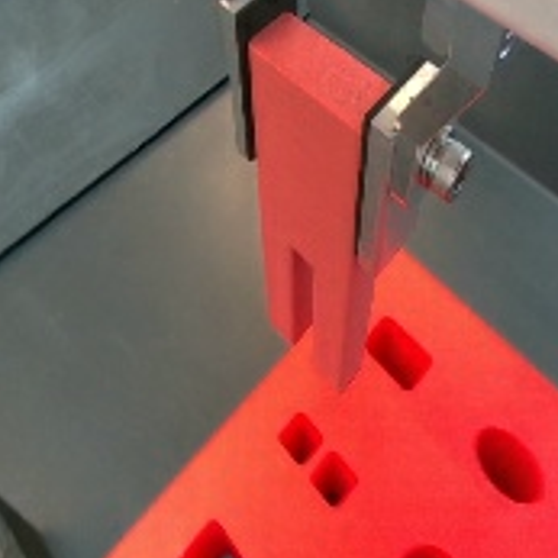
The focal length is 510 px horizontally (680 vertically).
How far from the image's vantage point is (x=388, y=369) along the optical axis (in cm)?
33.6

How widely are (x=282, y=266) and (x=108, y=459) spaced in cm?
21.2

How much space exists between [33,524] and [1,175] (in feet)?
0.701

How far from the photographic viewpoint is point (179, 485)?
10.53 inches

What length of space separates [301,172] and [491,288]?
11.03 inches

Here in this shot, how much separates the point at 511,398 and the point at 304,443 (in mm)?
119

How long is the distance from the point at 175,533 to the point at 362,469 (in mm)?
100

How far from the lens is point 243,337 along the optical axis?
365 millimetres

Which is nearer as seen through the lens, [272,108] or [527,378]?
[272,108]

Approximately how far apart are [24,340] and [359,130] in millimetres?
337

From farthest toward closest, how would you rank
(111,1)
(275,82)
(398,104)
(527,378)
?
(111,1) > (527,378) > (275,82) > (398,104)

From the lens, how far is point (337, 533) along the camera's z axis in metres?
0.251

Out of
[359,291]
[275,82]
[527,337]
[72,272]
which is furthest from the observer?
[72,272]

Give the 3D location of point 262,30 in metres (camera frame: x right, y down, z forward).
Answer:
(-0.004, -0.050, 0.134)

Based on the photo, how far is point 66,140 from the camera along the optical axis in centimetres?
43.1

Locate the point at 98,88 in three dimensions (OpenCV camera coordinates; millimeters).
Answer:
(-157, -125, 444)

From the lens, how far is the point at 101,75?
44.5cm

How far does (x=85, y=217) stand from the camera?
1.402ft

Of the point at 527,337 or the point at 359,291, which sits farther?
the point at 527,337

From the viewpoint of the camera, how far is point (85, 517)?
0.312m

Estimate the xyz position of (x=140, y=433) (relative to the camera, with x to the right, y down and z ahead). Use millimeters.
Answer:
(-92, 77, 336)

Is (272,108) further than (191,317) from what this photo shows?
No

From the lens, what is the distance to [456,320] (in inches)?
11.91
